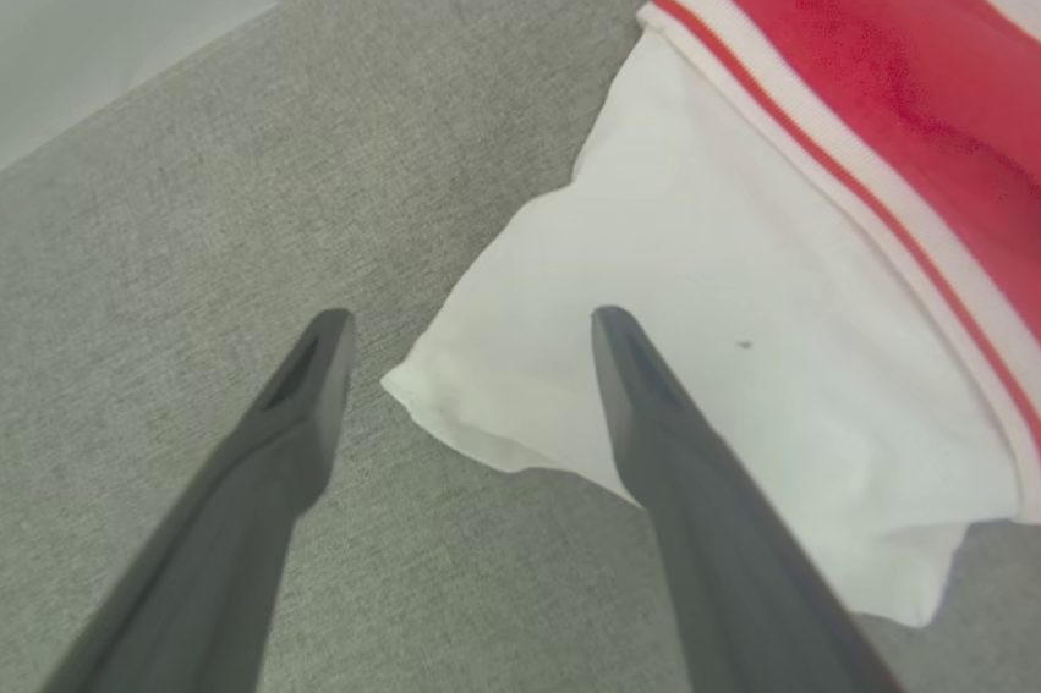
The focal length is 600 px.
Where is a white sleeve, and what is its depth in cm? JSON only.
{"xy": [691, 236], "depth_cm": 15.2}
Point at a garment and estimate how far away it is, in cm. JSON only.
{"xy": [964, 208], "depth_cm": 13.9}
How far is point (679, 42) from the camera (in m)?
0.165
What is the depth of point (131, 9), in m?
0.322
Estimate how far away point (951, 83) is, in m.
0.142
